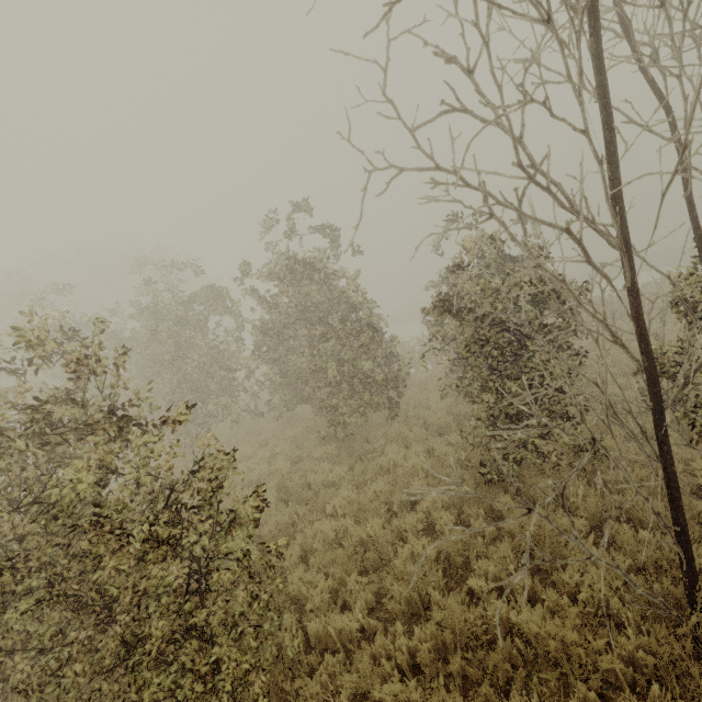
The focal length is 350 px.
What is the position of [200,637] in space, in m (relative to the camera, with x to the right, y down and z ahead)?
(-1.51, 2.87, 3.51)

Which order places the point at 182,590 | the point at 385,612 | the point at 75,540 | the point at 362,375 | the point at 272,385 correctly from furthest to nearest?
the point at 272,385 > the point at 362,375 > the point at 385,612 > the point at 75,540 > the point at 182,590

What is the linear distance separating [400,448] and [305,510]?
2.76 metres

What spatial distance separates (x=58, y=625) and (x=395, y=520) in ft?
15.8

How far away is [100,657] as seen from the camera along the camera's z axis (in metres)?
3.35

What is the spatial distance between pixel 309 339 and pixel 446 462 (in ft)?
16.2

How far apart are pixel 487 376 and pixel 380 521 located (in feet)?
10.7

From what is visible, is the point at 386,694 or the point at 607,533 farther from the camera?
the point at 386,694

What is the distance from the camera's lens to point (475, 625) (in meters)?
4.22

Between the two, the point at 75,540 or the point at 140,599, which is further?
the point at 75,540

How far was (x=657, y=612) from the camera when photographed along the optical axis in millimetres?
3803

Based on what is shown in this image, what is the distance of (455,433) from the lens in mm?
9219

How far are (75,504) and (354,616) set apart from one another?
3.70 metres

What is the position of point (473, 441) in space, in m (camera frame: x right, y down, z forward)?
(3.03, 2.24, 8.70)

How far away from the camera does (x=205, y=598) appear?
144 inches

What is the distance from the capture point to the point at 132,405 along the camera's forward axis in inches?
173

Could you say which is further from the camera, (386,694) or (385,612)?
(385,612)

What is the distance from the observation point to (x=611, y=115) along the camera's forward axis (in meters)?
3.05

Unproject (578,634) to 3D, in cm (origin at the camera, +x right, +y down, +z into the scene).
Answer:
(241, 301, 372)

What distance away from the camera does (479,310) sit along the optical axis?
5516 millimetres

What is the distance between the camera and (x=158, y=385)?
14.5 metres

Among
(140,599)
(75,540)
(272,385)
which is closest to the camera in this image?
(140,599)
